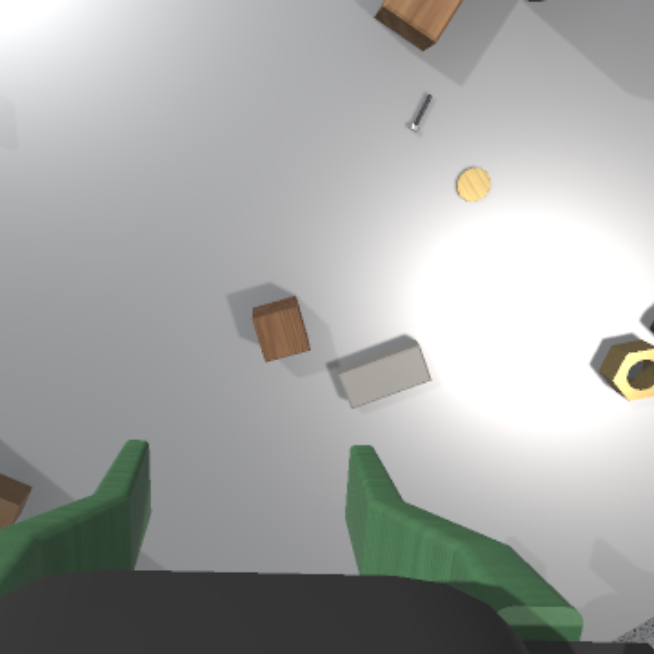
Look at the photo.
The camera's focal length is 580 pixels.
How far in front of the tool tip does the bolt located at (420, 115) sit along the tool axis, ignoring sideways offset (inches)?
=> ~8.9 in.
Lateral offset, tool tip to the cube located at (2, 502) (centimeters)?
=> Left 16.7 cm.
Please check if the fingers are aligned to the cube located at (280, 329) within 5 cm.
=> Yes.
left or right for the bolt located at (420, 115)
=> Right.
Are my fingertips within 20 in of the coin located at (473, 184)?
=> Yes.
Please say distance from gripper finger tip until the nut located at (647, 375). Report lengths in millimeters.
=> ~340 mm.
